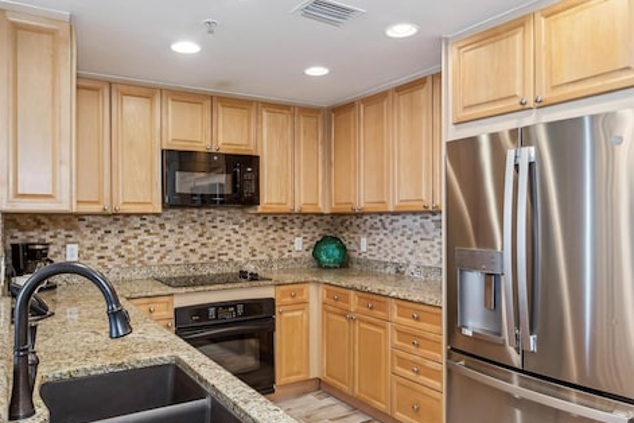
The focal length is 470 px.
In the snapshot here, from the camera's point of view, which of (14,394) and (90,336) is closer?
(14,394)

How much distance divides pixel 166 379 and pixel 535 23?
2047 mm

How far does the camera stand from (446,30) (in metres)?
2.39

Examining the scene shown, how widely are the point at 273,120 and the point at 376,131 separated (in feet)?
2.75

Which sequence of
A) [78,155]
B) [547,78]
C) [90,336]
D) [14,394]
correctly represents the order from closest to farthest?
[14,394] < [90,336] < [547,78] < [78,155]

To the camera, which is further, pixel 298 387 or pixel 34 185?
pixel 298 387

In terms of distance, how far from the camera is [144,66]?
9.41ft

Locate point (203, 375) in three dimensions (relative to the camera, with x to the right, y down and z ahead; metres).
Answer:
(-0.31, 0.45, 1.25)

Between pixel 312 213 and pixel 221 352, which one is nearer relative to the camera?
pixel 221 352

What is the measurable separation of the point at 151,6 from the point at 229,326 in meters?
2.03

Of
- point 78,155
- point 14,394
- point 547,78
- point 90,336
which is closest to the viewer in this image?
point 14,394

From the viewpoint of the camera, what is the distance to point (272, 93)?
358cm

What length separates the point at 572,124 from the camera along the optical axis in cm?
185

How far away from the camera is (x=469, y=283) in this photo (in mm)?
2222

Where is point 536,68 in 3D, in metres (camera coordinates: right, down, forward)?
(0.94, -0.61, 2.06)

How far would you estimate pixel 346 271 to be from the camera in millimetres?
3917

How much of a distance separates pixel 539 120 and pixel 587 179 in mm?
378

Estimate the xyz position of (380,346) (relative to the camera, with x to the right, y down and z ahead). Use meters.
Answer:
(0.40, 0.87, 3.00)

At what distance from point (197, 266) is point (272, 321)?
0.77m

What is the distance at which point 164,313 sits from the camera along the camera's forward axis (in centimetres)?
290

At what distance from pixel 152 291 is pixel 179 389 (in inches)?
62.4

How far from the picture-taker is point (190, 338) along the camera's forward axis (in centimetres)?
298

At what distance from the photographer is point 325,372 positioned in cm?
352
